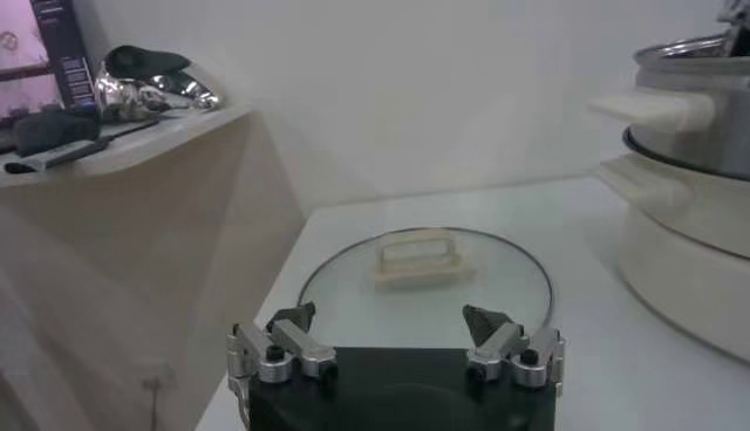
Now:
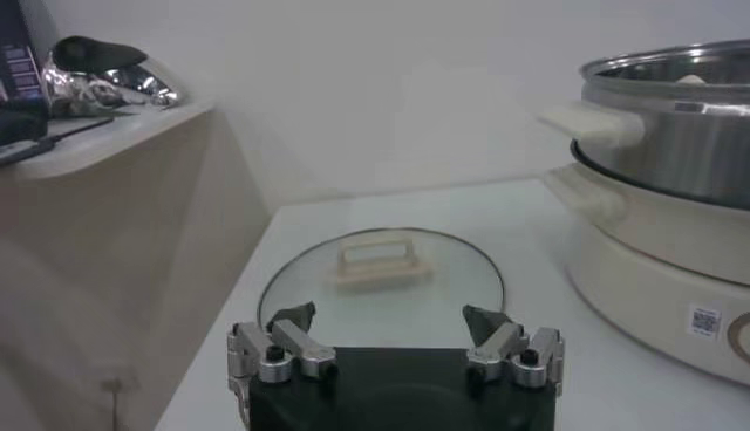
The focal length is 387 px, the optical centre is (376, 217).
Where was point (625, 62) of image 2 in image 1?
[683, 48]
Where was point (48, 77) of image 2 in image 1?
[101, 86]
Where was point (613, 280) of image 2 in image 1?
[674, 277]
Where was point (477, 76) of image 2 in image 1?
[515, 73]
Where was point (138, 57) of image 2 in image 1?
[182, 64]
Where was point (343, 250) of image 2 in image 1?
[382, 248]
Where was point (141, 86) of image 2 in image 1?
[184, 90]
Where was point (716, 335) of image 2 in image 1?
out of view
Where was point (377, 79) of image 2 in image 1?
[413, 78]
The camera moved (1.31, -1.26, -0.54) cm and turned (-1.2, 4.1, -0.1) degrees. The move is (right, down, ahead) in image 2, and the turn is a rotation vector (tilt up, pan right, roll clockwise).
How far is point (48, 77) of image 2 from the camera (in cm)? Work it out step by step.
In image 1: (101, 86)
Lens distortion: small
Corrected for the turn = (101, 86) rotated by (1.2, -4.1, 0.1) degrees = (55, 69)
Shift in y = 69 - 77 = -8 px, too small to triangulate
Depth by eye: about 57.0 cm
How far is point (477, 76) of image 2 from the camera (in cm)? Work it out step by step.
In image 1: (515, 73)
Lens distortion: small
Corrected for the turn = (515, 73) rotated by (1.2, -4.1, 0.1) degrees = (486, 67)
Shift in x = 486 - 477 = 9 px, too small to triangulate
Depth by eye: about 62.0 cm
